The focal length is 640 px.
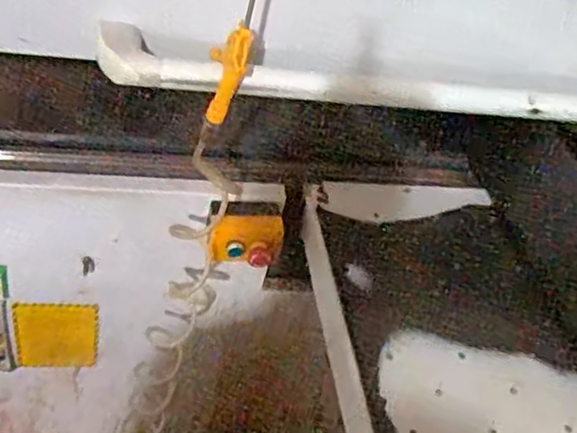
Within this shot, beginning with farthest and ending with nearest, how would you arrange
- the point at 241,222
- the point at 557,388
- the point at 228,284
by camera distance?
the point at 228,284 > the point at 241,222 > the point at 557,388

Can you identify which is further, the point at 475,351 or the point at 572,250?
the point at 572,250

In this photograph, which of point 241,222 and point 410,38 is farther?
point 410,38

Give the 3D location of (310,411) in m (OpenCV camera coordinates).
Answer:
(0.046, 0.435, 1.498)

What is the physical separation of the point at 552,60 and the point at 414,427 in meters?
0.814

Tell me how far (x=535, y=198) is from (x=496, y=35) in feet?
1.135

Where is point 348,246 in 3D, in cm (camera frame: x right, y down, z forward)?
(8.8, 4.3, 97.0)

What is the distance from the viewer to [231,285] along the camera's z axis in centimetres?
116.6

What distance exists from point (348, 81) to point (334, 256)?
30.1 cm

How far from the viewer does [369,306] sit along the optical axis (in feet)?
2.917

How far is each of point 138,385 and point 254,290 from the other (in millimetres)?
269

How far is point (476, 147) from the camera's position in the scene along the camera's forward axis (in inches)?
45.29

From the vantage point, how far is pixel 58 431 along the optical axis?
1.400 m

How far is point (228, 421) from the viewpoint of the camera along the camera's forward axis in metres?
1.463

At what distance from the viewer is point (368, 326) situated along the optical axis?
2.832 feet

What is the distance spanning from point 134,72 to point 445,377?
0.532 meters

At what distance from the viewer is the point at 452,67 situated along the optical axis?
125.6 cm

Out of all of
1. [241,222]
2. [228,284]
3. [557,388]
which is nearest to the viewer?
[557,388]

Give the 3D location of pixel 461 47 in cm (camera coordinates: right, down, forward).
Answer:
(33.4, -33.0, 123.9)

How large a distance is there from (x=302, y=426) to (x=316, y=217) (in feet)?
2.228

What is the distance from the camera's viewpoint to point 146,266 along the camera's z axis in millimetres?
1204

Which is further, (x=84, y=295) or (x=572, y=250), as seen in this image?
(x=84, y=295)

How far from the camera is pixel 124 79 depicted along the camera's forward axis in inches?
26.80
